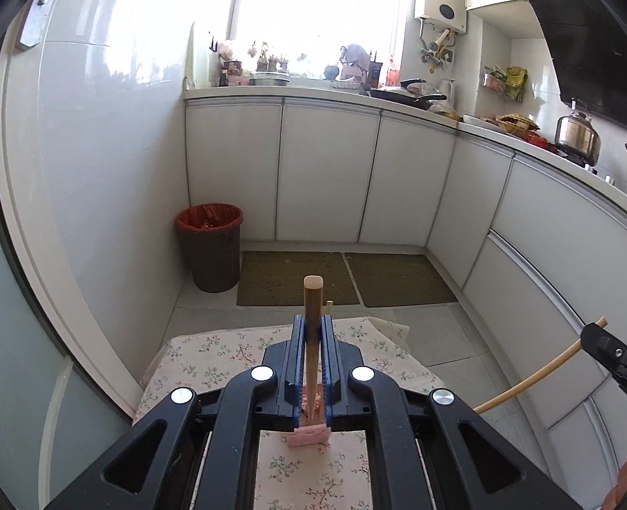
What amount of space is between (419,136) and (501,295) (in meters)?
0.747

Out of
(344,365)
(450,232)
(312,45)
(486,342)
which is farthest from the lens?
(312,45)

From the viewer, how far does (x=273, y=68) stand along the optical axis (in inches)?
49.04

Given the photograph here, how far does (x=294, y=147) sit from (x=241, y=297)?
2.092 ft

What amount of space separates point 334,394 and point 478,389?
0.945m

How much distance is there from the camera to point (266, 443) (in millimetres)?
335

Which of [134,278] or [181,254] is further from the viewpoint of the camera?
[181,254]

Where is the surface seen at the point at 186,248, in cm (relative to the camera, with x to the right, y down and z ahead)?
(-47.8, -2.6, 89.4)

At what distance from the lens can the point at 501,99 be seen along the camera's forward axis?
1.054 m

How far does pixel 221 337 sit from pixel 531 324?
92.8 centimetres

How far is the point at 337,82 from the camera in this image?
1.243 metres

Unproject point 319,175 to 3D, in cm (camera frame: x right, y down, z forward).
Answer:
(2.6, -33.6, 106.1)

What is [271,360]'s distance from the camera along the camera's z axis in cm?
8.9

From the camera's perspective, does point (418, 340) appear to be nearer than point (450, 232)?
Yes

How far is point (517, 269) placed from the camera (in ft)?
2.284

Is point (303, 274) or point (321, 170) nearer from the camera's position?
point (321, 170)

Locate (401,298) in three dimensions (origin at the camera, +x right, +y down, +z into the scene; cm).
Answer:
(38.5, 19.1, 107.8)

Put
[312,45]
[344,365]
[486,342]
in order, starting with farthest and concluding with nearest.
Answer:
[312,45] > [486,342] > [344,365]

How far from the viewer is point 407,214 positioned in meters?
1.213

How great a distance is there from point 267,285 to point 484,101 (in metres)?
1.602

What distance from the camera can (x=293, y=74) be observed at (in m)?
1.281

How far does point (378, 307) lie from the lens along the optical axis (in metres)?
1.025

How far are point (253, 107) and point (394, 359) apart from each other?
0.965m
